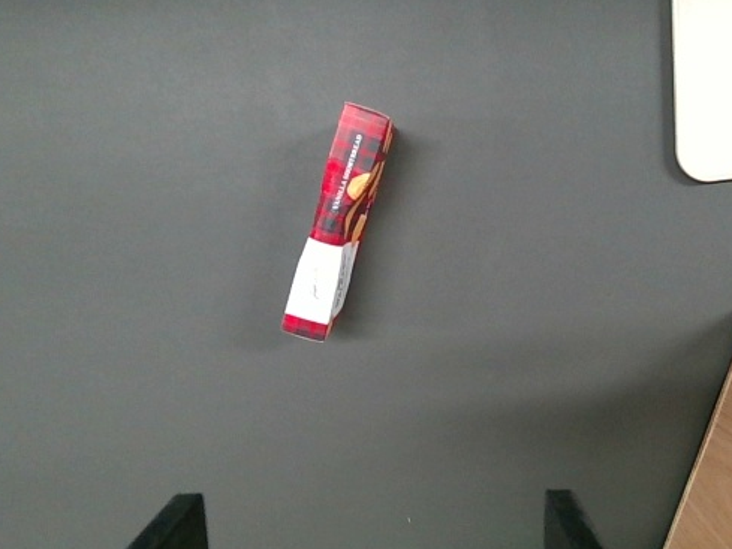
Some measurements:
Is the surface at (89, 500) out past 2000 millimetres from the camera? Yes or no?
no
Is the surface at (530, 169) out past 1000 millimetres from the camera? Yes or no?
no
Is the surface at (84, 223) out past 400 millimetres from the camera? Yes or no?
yes
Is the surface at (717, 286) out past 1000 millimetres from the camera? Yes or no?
no
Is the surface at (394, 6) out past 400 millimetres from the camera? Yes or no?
yes
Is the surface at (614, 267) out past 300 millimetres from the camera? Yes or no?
yes
